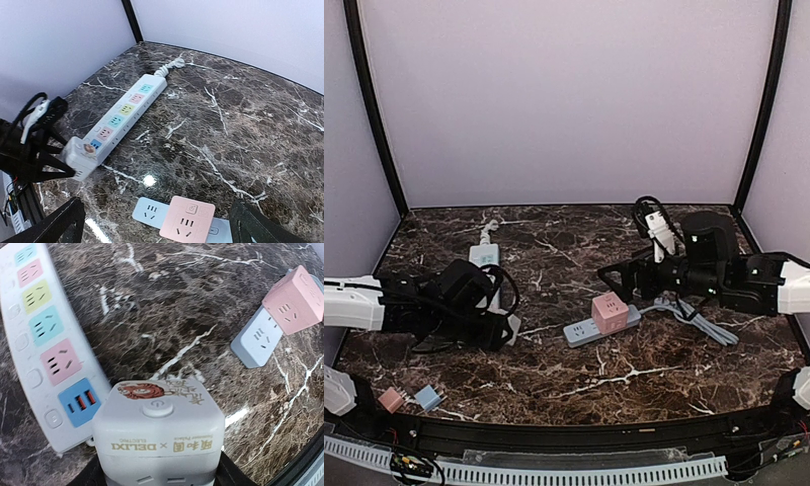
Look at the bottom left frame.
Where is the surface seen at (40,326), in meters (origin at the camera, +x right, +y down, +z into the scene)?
(-0.116, -0.038, 0.141)

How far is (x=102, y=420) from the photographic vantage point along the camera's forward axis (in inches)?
2.50

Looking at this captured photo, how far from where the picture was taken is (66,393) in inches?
5.38

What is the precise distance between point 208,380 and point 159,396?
11.8 cm

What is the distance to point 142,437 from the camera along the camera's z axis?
0.061 m

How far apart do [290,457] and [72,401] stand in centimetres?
31.0

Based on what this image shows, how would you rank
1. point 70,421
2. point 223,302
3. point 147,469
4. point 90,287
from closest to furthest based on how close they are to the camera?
point 147,469 < point 70,421 < point 90,287 < point 223,302

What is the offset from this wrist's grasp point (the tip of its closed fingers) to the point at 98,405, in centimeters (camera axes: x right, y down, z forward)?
(-5.3, -2.0, 4.8)

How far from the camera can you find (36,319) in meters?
0.142

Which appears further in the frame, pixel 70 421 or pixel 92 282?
pixel 92 282

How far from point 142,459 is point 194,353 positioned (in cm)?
14.6

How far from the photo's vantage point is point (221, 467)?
73 millimetres

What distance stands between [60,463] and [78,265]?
0.243 meters

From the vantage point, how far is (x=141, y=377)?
179mm

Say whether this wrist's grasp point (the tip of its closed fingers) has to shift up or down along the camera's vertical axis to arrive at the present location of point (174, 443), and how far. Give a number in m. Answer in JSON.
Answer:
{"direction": "up", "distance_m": 0.024}

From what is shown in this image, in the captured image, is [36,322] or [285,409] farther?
[285,409]

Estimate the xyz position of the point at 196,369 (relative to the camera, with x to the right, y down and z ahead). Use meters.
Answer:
(0.042, 0.005, 0.189)

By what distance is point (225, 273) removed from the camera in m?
0.219

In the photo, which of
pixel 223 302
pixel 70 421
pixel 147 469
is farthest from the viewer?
pixel 223 302

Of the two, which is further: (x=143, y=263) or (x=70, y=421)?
(x=143, y=263)

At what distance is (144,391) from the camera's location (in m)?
0.092

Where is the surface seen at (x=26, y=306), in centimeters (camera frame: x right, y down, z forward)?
(-14.1, -6.3, 14.2)

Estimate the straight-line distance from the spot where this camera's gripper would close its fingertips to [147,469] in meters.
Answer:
0.031

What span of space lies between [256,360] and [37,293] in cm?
25.3

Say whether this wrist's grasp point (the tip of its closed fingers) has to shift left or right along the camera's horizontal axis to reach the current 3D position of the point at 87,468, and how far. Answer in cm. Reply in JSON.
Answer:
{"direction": "left", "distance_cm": 3.8}

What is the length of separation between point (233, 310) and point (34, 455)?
0.307m

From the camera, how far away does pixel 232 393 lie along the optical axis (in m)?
0.191
